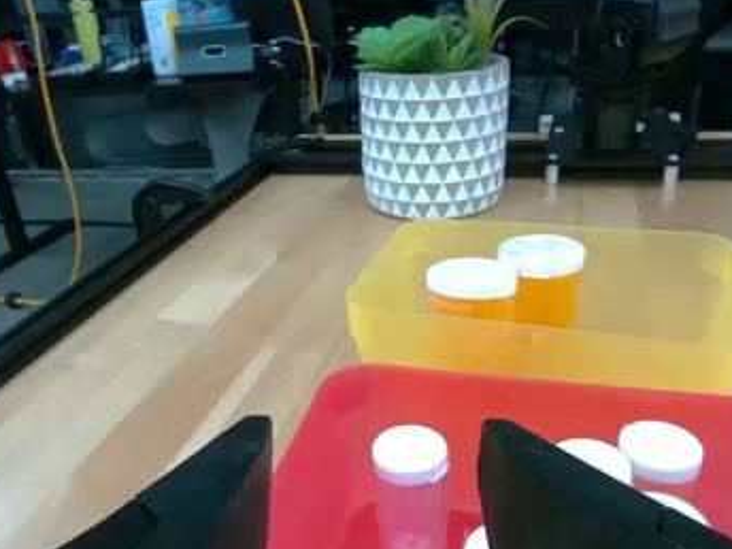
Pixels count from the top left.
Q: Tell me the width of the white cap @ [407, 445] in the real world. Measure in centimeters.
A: 2.6 centimeters
